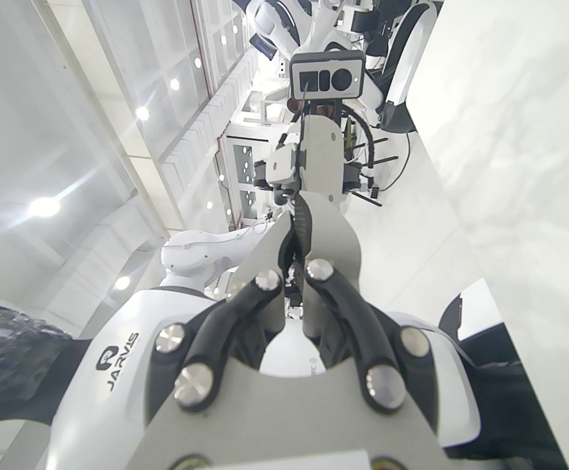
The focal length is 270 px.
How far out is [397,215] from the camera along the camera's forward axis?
83.11 inches

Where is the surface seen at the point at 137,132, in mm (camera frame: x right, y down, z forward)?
(-2309, -1660, 3964)

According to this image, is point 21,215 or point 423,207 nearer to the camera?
point 423,207

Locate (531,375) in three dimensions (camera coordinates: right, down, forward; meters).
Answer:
(0.188, 0.105, 0.185)

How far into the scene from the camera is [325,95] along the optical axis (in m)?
0.217

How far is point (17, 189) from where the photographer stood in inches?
125.14

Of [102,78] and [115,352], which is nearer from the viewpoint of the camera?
[115,352]

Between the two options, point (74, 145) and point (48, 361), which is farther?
point (74, 145)

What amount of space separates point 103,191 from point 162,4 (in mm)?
3274

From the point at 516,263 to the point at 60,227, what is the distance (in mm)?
5012

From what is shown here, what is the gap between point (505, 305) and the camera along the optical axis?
21.0cm

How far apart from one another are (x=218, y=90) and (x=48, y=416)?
6380mm

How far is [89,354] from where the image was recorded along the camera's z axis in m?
0.413

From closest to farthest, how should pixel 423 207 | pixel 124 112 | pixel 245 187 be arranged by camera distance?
pixel 423 207 < pixel 124 112 < pixel 245 187

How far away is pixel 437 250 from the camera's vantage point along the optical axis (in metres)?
1.494

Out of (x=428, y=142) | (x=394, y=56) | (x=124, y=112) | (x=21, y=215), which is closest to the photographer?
(x=428, y=142)

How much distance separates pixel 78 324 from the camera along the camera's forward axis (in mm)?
4274

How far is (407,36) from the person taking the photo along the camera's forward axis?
4.358ft

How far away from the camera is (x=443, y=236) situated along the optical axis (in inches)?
56.98

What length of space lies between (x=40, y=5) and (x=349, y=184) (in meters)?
4.531

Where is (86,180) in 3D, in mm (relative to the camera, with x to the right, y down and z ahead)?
(-3013, -863, 3928)

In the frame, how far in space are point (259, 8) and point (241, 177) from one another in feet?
16.490

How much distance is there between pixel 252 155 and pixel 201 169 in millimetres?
1230
